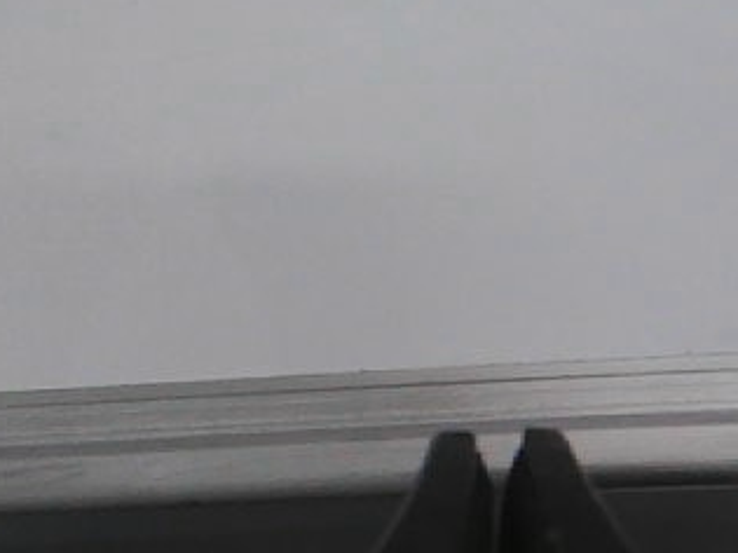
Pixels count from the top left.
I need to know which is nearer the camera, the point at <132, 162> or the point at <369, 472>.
the point at <369, 472>
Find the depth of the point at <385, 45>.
21.4 centimeters
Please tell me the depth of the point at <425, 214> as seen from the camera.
20.9 centimeters
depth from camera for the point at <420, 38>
21.2 centimeters
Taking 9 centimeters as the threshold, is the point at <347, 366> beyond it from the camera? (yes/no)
yes
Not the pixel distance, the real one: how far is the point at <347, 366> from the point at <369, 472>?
2.3 centimeters
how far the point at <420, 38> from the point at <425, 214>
3.3 centimeters
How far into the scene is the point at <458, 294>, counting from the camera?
20.7 centimeters
